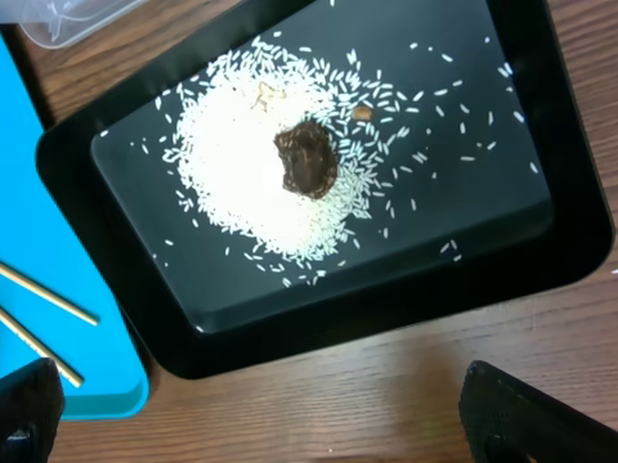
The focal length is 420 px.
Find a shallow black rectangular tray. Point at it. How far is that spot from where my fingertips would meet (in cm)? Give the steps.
Where the fingertips would meet: pixel (258, 383), depth ≈ 9.5 cm
Shallow black rectangular tray: pixel (495, 245), depth ≈ 24.2 cm
Forward = object depth − fingertip depth = 24.2 − 9.5 = 14.7 cm
Right of the fingertips ≈ 13.8 cm
Down from the fingertips ≈ -2.6 cm
Distance = √(forward² + right² + down²) = √(14.7² + 13.8² + (-2.6)²) = 20.3 cm
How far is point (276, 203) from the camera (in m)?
0.27
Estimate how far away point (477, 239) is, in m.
0.24
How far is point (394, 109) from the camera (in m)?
0.23
